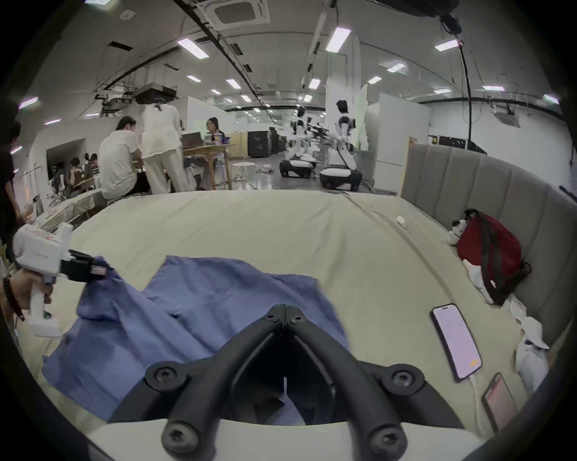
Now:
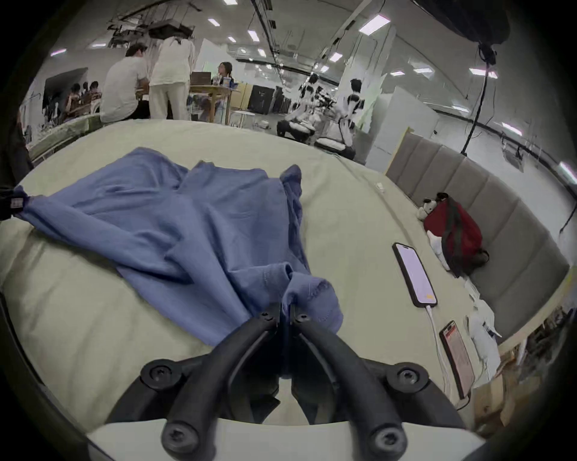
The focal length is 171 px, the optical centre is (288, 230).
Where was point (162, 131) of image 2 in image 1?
[160, 211]
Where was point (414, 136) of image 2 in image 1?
[419, 146]
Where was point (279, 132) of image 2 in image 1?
[283, 173]
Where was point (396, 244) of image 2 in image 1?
[434, 310]
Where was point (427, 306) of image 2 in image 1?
[470, 375]
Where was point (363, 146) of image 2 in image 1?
[367, 163]
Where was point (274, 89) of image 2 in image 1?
[268, 131]
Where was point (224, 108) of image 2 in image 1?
[222, 163]
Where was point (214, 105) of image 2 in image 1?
[211, 164]
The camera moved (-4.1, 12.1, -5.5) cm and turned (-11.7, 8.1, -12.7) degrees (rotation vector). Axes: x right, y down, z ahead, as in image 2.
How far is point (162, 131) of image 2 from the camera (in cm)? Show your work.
In image 1: (160, 211)
Lens distortion: too large to triangulate
Depth by eye: about 53.6 cm
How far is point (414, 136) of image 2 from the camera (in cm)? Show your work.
In image 1: (419, 146)
Lens distortion: too large to triangulate
Depth by eye: about 71.5 cm
